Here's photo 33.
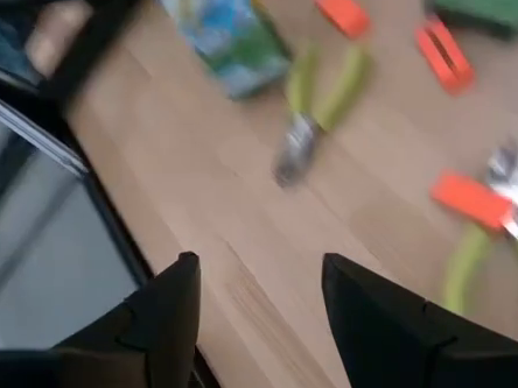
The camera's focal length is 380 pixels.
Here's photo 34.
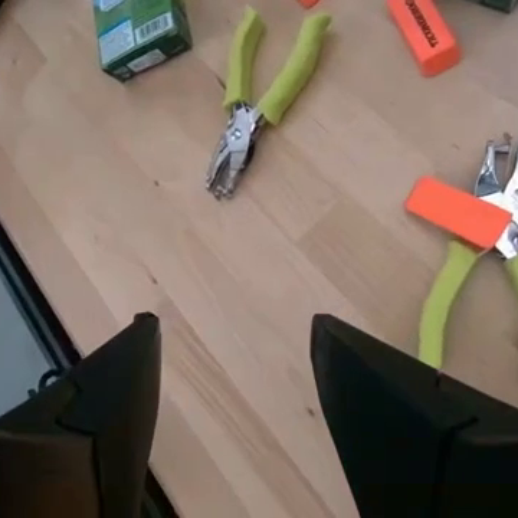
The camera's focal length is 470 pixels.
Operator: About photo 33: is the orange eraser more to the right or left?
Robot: right
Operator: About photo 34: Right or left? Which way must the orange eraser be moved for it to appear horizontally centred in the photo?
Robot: left
